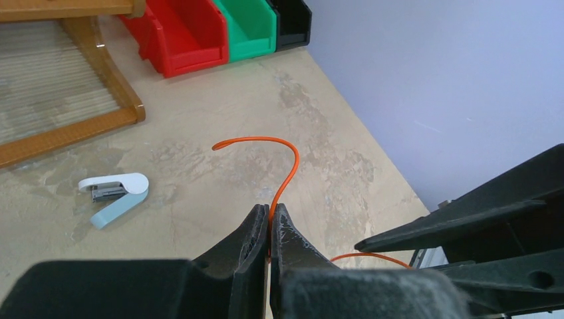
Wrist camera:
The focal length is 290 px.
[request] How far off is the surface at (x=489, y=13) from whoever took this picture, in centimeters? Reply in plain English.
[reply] The surface at (x=489, y=13) has a depth from the camera of 48.8 cm.
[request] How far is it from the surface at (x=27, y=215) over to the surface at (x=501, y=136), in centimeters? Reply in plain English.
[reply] The surface at (x=27, y=215) and the surface at (x=501, y=136) sit about 73.8 cm from each other.
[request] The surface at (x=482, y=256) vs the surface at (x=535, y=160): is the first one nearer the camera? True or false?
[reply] false
